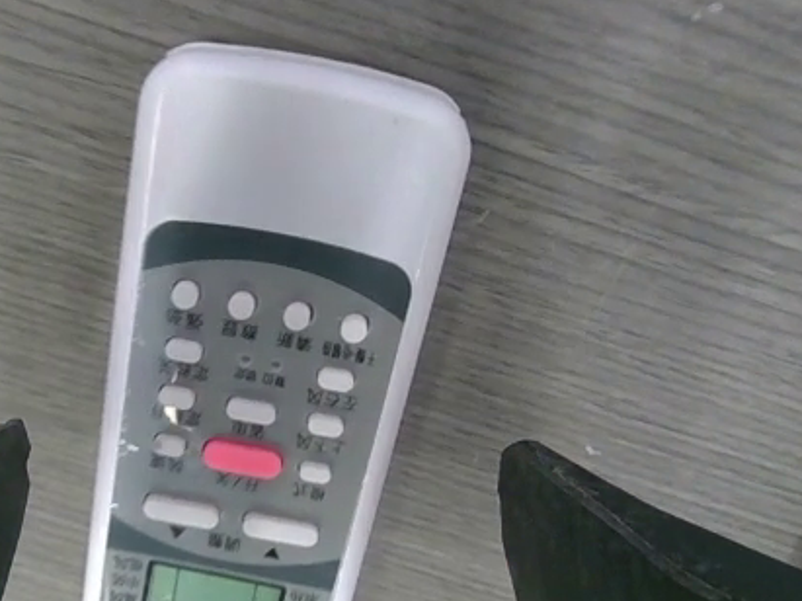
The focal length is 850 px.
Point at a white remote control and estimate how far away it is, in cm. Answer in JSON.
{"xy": [297, 178], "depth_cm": 13.4}
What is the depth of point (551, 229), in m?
0.152
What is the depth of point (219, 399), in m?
0.149
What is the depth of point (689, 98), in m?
0.142
